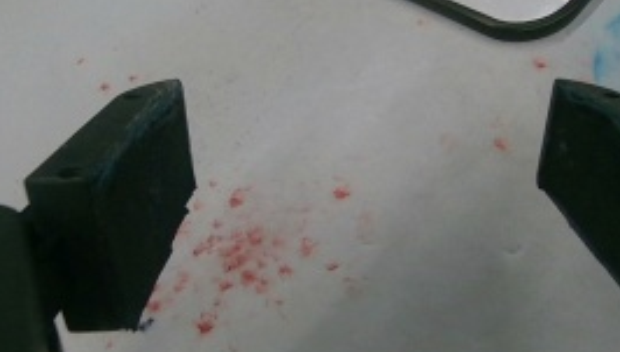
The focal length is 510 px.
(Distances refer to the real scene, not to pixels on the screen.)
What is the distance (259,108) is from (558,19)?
0.316 feet

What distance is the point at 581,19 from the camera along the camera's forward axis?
0.14 metres

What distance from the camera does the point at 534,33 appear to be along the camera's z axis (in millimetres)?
144

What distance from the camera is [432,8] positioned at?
162mm

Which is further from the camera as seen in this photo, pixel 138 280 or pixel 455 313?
pixel 455 313

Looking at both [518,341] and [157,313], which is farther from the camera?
[157,313]

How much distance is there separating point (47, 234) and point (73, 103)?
138 mm

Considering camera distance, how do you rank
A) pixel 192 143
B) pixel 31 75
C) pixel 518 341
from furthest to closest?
pixel 31 75 → pixel 192 143 → pixel 518 341

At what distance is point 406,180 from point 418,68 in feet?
0.13

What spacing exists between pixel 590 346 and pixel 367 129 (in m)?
0.08

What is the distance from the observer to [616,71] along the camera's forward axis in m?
0.13

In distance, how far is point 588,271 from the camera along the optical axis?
0.11 meters

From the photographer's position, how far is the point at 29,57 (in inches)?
8.79

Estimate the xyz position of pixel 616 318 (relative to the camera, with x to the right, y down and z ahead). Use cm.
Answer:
(6.7, 3.1, 10.8)

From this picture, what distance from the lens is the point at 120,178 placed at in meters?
0.08

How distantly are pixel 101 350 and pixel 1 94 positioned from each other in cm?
13.0

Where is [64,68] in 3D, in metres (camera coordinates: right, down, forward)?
(-0.101, -0.045, 0.212)

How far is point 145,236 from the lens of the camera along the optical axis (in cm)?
8.9

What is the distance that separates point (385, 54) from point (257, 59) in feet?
0.15

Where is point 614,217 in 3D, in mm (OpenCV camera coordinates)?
(54, 7, 87)

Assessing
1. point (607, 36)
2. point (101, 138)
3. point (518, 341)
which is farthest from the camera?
point (607, 36)

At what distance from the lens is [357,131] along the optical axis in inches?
5.96
